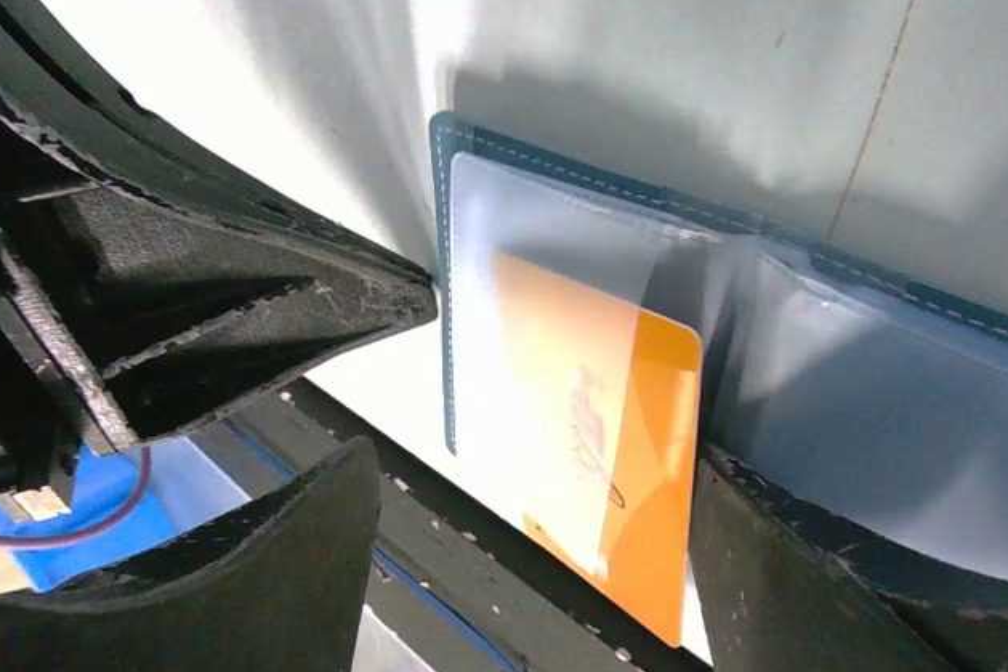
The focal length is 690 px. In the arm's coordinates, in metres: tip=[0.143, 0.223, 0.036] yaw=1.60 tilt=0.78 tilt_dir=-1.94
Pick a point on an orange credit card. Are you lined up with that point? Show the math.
Orange credit card: pixel (603, 360)
Going straight down, the gripper lands at: (569, 422)
Offset right in the image ≈ 0.008 m
Offset up in the image ≈ 0.021 m
Image right, in the arm's axes = (cos(yaw), sin(yaw)) = (cos(1.60), sin(1.60)) = (-0.029, 1.000)
Image up, in the arm's axes = (-sin(yaw), cos(yaw)) = (-1.000, -0.029)
Move = offset right × image right + offset up × image up = 0.008 × (-0.029, 1.000) + 0.021 × (-1.000, -0.029) = (-0.021, 0.007) m
Goal = tip + move = (0.143, 0.223) + (-0.021, 0.007) = (0.122, 0.230) m
Length of the move = √((-0.021)² + 0.007²) = 0.022 m
Lined up (within 0.02 m)? 0.022 ≥ 0.02, so no
